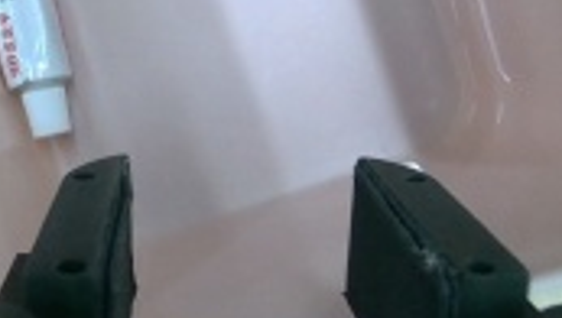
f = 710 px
Q1. From the camera's point of view, is the point at (x=30, y=50) more than 13in away?
A) Yes
B) No
A1. B)

Q2. From the camera's point of view, is the point at (x=290, y=79) more than 7.7in away?
A) No
B) Yes
A2. B)

Q3. From the camera's point of view, is the point at (x=37, y=63) more than 13in away?
A) Yes
B) No
A3. B)

Q4. From the camera's point of view, is the point at (x=102, y=89) more than 20in away?
A) Yes
B) No
A4. B)

Q5. From the camera's point of view, is the point at (x=157, y=92) more than 5in away?
A) Yes
B) No
A5. A)

